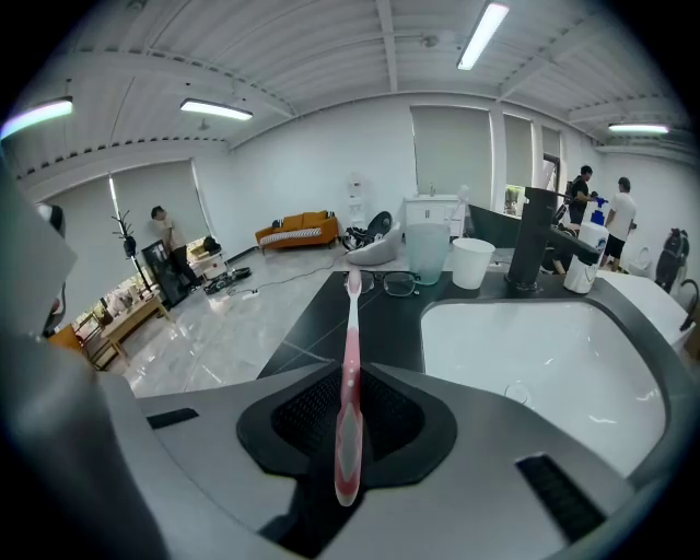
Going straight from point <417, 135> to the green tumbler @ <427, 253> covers 3.5 meters.
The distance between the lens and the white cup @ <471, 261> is 0.2 meters.
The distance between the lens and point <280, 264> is 2.8 meters.
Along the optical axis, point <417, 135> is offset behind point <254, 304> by 0.5 meters.
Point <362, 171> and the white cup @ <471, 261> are 3.3 meters apart.
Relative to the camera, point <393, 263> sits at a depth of 2.2 meters.
